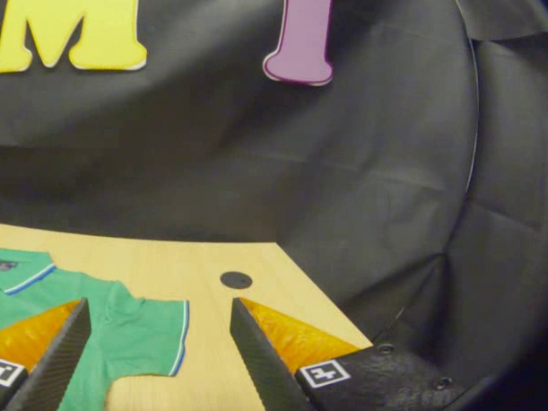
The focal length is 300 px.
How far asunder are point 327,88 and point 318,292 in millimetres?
411

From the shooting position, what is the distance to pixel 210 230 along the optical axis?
1.905ft

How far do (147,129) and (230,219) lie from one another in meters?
0.261

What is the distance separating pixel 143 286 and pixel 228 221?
0.247 meters

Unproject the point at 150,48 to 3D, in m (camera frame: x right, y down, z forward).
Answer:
(-0.190, -0.309, 0.390)

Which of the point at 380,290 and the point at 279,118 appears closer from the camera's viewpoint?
the point at 279,118

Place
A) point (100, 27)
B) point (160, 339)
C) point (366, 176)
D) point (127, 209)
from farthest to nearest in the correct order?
point (366, 176)
point (127, 209)
point (100, 27)
point (160, 339)

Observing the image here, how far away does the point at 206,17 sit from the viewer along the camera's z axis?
0.393 metres

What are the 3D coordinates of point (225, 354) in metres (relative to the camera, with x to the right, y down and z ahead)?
(-0.038, 0.201, 0.298)

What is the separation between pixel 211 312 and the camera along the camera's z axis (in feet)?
1.197

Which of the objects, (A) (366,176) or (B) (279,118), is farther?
(A) (366,176)

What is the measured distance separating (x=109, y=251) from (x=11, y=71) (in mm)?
453

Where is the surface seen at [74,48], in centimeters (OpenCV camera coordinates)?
(-32.8, -32.4, 34.4)

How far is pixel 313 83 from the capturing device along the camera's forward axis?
0.494 m

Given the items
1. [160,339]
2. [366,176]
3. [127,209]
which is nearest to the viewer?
[160,339]

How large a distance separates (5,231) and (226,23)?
61.7 cm

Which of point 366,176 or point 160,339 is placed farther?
point 366,176

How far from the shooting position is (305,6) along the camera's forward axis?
427 millimetres

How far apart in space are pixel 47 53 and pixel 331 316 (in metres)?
0.712

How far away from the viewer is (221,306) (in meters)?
0.385

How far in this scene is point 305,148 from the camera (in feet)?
1.803

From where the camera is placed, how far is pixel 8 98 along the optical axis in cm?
32.5

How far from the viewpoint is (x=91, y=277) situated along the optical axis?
348 millimetres
